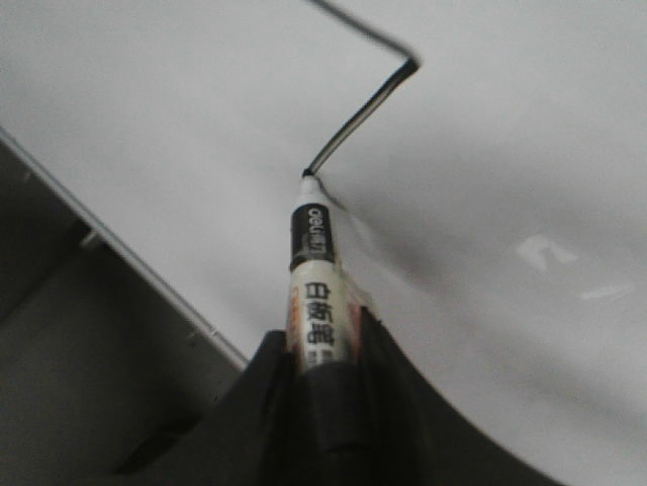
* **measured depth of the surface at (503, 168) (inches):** 7.1
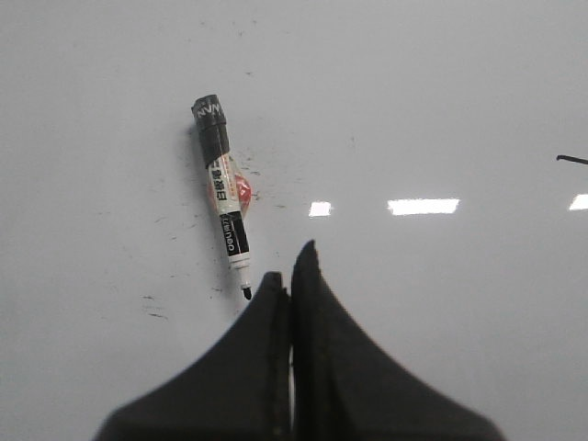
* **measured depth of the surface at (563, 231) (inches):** 12.9
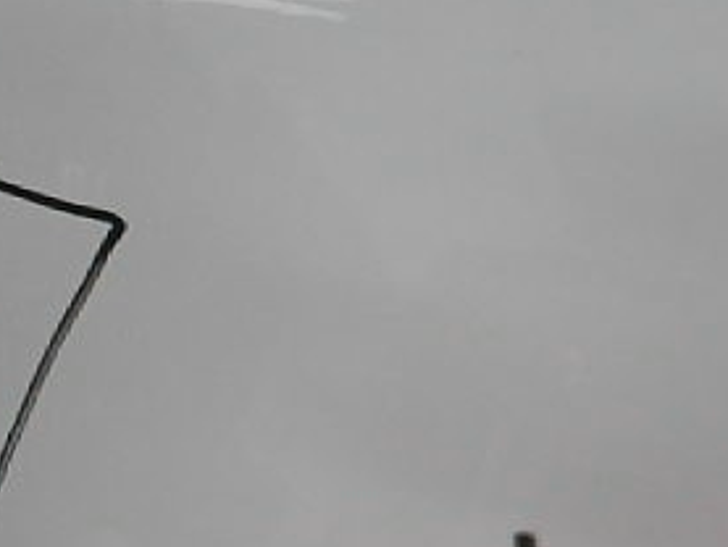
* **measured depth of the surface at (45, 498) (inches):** 16.8
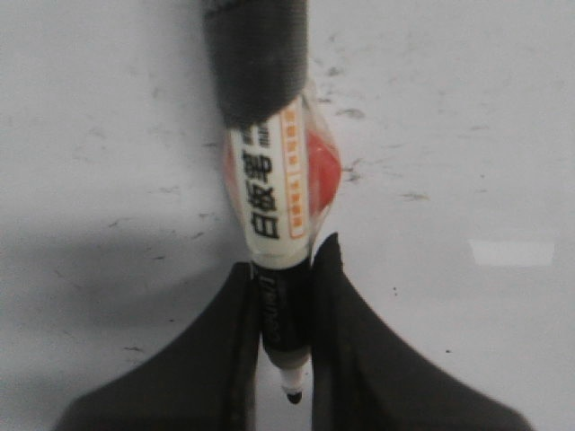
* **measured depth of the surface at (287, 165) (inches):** 3.7
